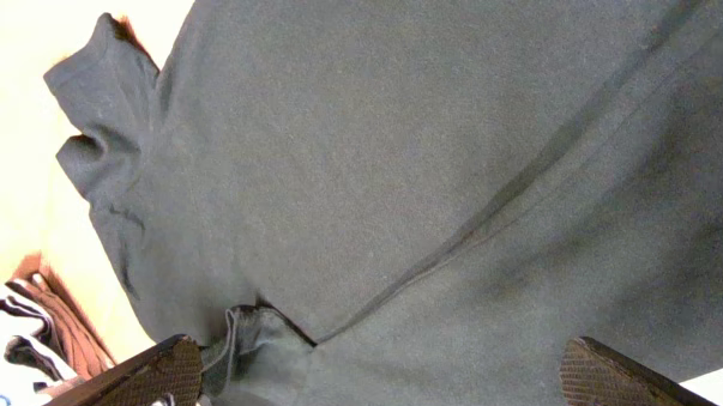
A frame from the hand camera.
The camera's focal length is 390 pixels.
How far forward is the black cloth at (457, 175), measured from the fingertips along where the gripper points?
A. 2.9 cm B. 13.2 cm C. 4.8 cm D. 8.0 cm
B. 13.2 cm

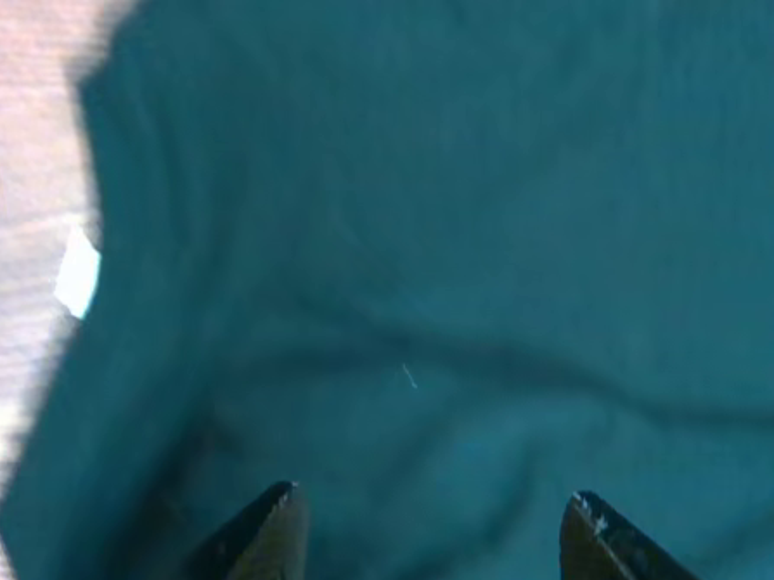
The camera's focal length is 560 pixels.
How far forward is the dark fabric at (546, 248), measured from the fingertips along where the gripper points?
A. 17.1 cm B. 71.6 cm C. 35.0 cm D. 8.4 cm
A. 17.1 cm

